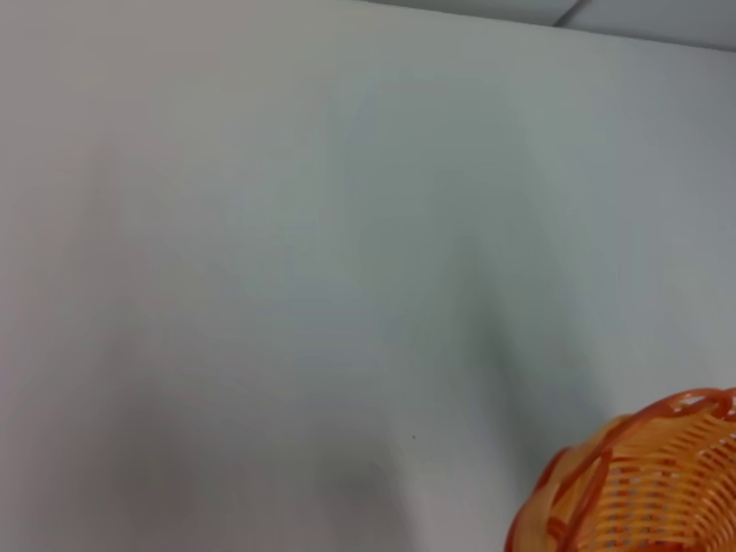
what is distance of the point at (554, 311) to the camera Approx. 43.1 centimeters.
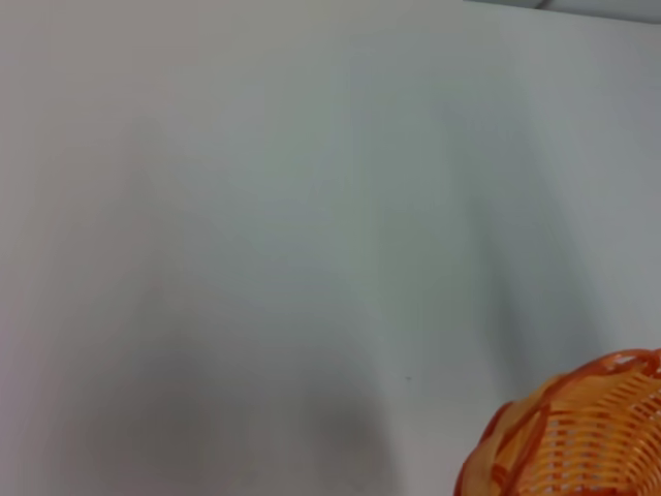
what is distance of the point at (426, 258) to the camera Approx. 39.7 centimeters.
